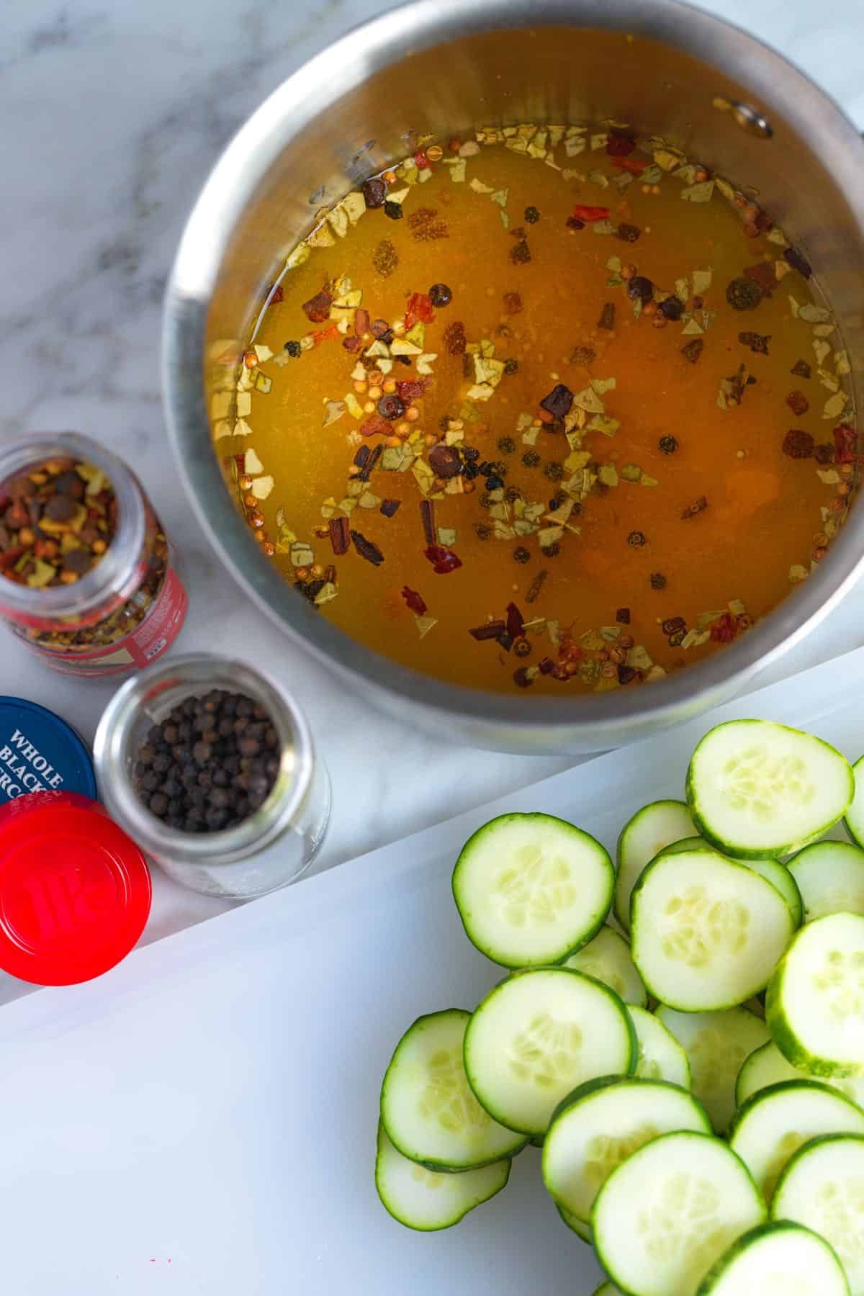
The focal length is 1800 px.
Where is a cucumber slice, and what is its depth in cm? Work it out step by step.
Location: (766, 788)
Endpoints: (687, 788), (854, 788)
Size in pixels = 854 - 687 = 167 px
True size: about 4.3 cm
Distance from the camera = focal length * true size / size in pixels = 1800 * 4.3 / 167 = 46.3 cm
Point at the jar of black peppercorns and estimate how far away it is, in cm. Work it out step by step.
Location: (212, 775)
Endpoints: (135, 680), (298, 876)
Size in pixels = sqrt((298 - 135)^2 + (876 - 680)^2) = 255 px
True size: about 6.4 cm
Distance from the camera = focal length * true size / size in pixels = 1800 * 6.4 / 255 = 45.2 cm
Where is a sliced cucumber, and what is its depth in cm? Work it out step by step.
Location: (706, 929)
Endpoints: (659, 855), (747, 998)
Size in pixels = sqrt((747 - 659)^2 + (998 - 855)^2) = 168 px
True size: about 4.3 cm
Distance from the camera = focal length * true size / size in pixels = 1800 * 4.3 / 168 = 46.1 cm
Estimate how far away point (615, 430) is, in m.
0.47
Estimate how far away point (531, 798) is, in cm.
49.1
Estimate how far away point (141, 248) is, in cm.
50.1
